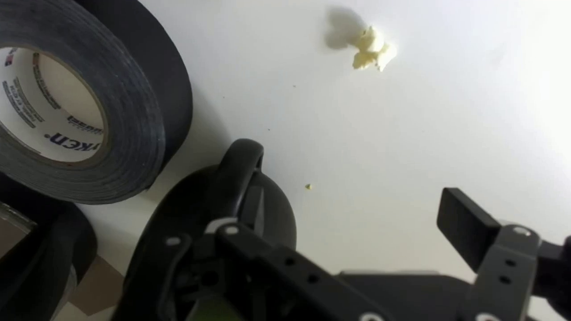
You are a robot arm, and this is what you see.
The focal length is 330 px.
Relative to the camera, is the spot at pixel column 81, row 210 farther off than the spot at pixel column 342, row 63?
Answer:
Yes.
Relative to the camera, is the spot at pixel column 250, row 236 farther off than the spot at pixel column 547, row 89?
Answer:
No.
Relative to the camera, is the spot at pixel column 71, row 248 farther off than the spot at pixel column 420, row 36?
Answer:
Yes.
Please compute the straight-line distance between the spot at pixel column 81, row 210 and the spot at pixel column 242, row 188. Answer in millimetres. A rough figure will do. Use a full sentence.
Answer:
The straight-line distance between the spot at pixel column 81, row 210 and the spot at pixel column 242, row 188 is 218 millimetres.
Please tell me the depth of the spot at pixel column 242, row 188 as seen from the camera. Answer in millimetres. A rough figure will do. Use a full sentence.
Answer:
The distance from the camera to the spot at pixel column 242, row 188 is 174 millimetres.
The spot at pixel column 420, row 36 and the spot at pixel column 250, row 236: distance? Answer in millimetres. A rough figure will do. Use a full sentence.
Answer:
The segment joining the spot at pixel column 420, row 36 and the spot at pixel column 250, row 236 has a length of 149 millimetres.
